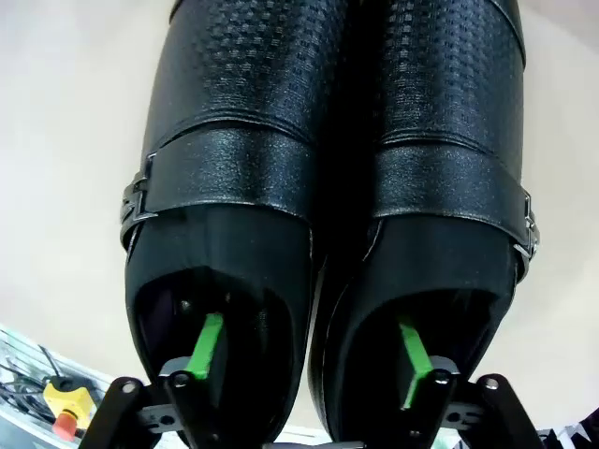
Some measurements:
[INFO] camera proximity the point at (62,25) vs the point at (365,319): point at (365,319)
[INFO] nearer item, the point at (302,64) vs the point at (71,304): point at (302,64)
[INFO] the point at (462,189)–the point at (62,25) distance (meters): 0.22
